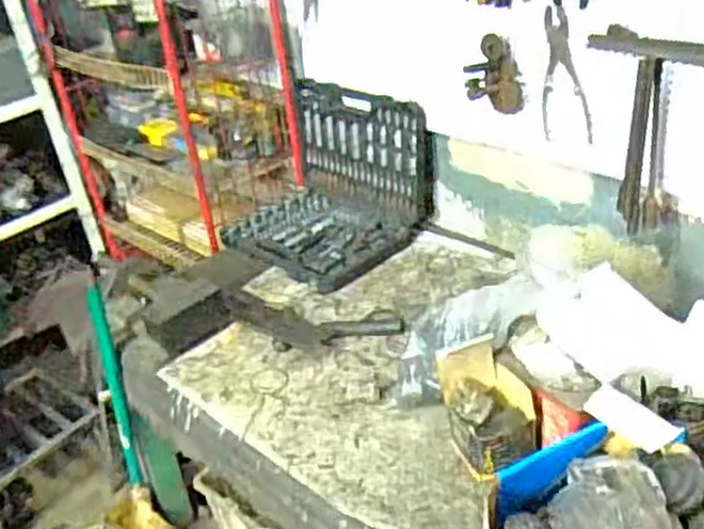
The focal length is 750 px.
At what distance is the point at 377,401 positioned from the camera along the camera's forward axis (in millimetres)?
1274

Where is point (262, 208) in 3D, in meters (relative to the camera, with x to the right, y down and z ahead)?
(-0.220, -0.138, 1.859)

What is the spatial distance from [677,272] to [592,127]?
321 millimetres

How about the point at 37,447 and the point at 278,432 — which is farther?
the point at 37,447

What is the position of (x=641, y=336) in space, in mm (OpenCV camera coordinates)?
(425, 106, 1105)

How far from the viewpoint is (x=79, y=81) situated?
2.151 m

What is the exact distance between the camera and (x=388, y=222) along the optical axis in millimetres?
1756

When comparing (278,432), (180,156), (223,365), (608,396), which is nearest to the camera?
(608,396)

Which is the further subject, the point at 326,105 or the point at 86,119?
the point at 86,119

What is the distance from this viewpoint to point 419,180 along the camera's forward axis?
5.452ft

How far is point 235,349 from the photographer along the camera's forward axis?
1426 millimetres

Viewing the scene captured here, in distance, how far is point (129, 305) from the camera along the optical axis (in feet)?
4.977

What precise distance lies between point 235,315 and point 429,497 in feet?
1.947

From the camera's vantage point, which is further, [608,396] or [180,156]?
[180,156]

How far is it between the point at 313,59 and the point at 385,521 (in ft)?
3.538

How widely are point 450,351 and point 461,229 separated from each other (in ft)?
2.031

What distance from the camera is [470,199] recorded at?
1.645m

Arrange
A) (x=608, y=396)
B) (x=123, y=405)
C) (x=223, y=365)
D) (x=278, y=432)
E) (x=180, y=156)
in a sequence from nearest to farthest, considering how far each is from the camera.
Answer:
(x=608, y=396) < (x=278, y=432) < (x=223, y=365) < (x=123, y=405) < (x=180, y=156)

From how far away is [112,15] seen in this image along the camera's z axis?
189.0 centimetres

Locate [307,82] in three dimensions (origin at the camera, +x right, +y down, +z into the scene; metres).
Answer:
(-0.104, -0.429, 1.777)

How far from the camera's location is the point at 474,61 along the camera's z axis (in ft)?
4.521

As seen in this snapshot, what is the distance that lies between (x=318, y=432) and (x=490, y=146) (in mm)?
659

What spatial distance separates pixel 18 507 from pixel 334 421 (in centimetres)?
98.8
